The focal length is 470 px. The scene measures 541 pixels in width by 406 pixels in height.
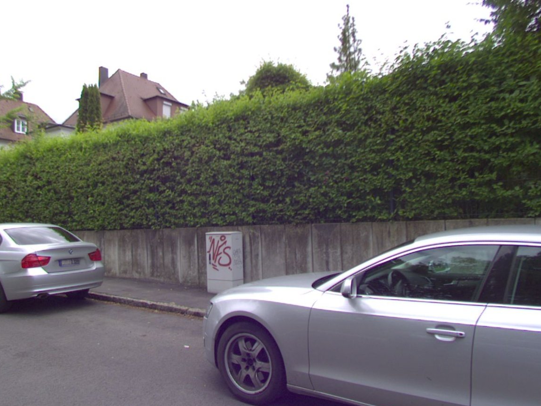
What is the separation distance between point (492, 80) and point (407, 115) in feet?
3.60

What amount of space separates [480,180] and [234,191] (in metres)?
4.16

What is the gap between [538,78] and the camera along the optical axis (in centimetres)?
616

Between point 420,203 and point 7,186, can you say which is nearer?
point 420,203

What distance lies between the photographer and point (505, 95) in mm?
6381

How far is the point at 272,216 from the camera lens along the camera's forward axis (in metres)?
8.15

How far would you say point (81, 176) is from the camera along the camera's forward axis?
11.1 m

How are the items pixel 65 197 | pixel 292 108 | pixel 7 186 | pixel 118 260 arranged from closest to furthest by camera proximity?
1. pixel 292 108
2. pixel 118 260
3. pixel 65 197
4. pixel 7 186

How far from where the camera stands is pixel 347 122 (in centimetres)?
792

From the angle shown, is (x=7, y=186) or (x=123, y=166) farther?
(x=7, y=186)

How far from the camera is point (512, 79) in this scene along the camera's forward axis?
20.7 ft

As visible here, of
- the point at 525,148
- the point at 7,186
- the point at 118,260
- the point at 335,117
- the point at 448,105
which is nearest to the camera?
the point at 525,148

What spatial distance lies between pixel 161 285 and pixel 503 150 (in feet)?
20.8

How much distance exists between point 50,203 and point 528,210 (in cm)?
1054

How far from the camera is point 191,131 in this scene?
959cm

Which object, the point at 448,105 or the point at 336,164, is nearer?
the point at 448,105

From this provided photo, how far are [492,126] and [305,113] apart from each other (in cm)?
282

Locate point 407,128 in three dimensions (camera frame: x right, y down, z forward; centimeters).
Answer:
(225, -121, 813)

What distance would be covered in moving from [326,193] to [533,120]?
2.83 meters

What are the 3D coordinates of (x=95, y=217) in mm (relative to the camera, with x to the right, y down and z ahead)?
(-4255, 352, 10984)

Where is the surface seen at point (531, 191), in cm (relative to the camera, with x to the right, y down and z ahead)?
(371, -16, 722)

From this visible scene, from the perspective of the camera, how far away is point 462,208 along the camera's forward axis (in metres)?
7.52

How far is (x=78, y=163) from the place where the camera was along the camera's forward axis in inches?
446
